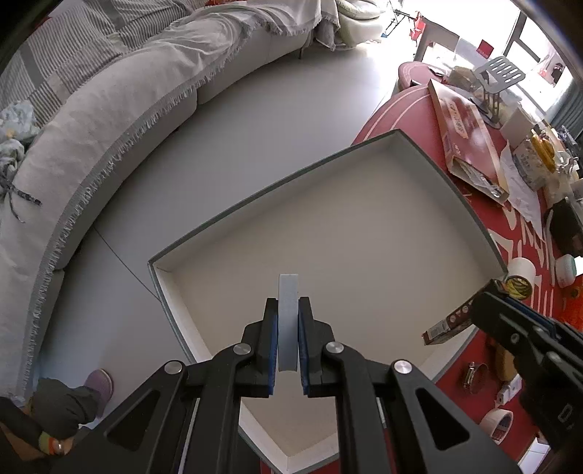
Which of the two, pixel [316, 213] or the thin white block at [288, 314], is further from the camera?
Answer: pixel [316, 213]
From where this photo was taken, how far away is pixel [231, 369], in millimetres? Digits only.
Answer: 68
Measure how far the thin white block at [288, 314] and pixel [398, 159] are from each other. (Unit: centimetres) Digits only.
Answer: 22.2
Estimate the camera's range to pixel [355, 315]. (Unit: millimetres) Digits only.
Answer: 171
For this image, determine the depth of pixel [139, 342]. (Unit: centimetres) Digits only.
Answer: 55.8
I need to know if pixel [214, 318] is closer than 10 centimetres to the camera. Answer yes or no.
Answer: no
